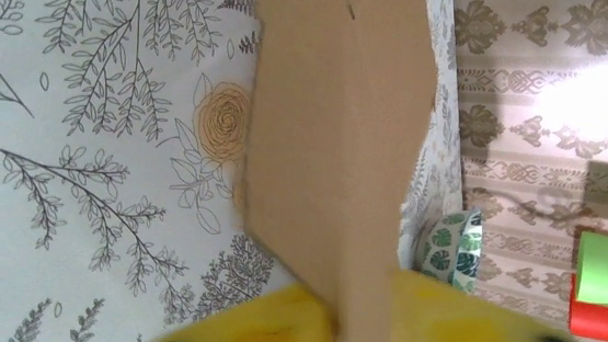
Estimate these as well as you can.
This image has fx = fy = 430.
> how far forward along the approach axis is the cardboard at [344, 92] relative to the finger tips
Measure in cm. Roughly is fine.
19 cm.
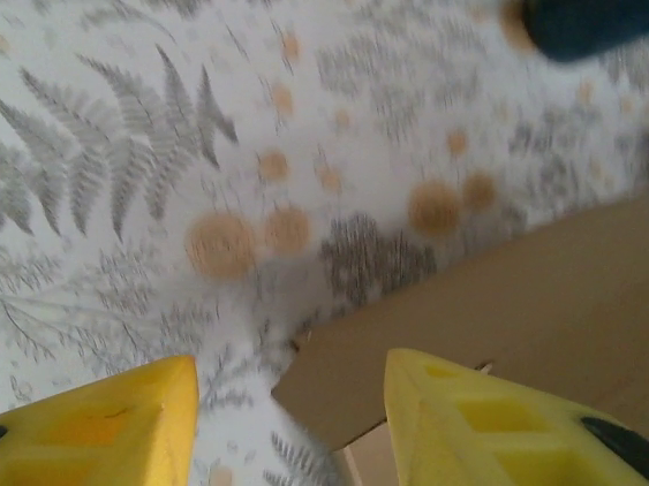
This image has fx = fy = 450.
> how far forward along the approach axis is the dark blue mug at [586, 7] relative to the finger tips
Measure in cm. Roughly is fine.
26 cm.
